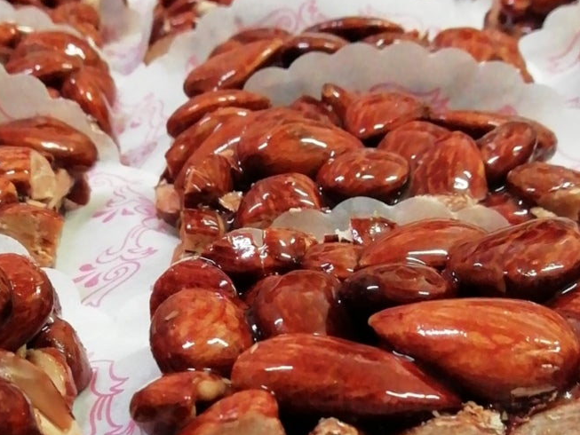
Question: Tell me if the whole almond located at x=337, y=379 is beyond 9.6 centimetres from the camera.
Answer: yes

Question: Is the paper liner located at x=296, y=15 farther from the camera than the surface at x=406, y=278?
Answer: yes

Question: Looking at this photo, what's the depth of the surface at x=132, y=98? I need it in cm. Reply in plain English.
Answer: 28.3 centimetres.

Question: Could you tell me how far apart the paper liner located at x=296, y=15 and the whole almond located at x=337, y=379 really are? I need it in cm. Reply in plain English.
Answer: About 11.4 centimetres apart.

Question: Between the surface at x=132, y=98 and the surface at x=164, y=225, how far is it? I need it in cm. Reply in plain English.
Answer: Around 4.6 centimetres, point to point.

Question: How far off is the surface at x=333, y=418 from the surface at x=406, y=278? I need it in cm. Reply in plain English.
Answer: I'd say 1.8 centimetres.

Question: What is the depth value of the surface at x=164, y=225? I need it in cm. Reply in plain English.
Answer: Maybe 24.2 centimetres.

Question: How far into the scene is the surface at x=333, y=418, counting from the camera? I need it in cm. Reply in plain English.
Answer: Estimated at 18.4 centimetres.

